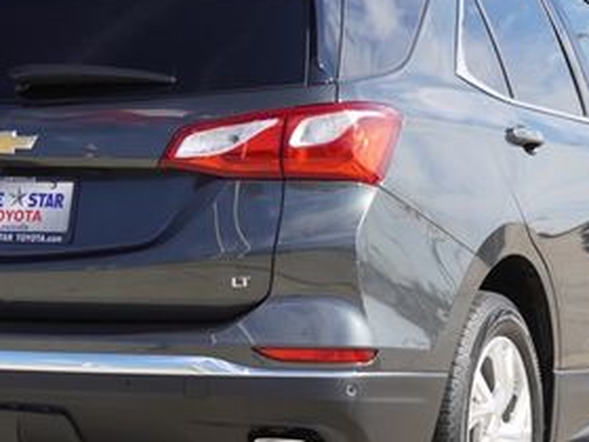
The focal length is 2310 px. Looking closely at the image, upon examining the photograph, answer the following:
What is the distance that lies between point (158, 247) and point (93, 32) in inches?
26.4

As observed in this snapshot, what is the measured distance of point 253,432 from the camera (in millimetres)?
5916

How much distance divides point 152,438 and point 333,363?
0.51m

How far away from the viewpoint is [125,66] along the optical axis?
20.1 feet

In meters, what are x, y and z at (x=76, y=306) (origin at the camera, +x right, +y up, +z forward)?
(-0.57, -0.22, 5.99)

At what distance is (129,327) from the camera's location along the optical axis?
5949 millimetres

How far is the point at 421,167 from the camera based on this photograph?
243 inches

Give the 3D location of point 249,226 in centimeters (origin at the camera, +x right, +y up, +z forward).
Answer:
(-12, -1, 588)

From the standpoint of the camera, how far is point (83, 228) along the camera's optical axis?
6.00m

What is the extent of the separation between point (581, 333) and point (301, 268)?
1592 mm

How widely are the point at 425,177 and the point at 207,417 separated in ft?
2.94

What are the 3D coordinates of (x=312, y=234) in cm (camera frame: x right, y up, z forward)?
(5, -3, 588)

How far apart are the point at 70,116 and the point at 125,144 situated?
0.19 meters

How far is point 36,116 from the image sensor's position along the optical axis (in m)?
6.10

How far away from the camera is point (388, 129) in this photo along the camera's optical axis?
6051mm

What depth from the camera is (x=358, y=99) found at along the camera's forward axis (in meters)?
6.03

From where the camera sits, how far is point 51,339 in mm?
5967

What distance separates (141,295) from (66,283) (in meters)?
0.21
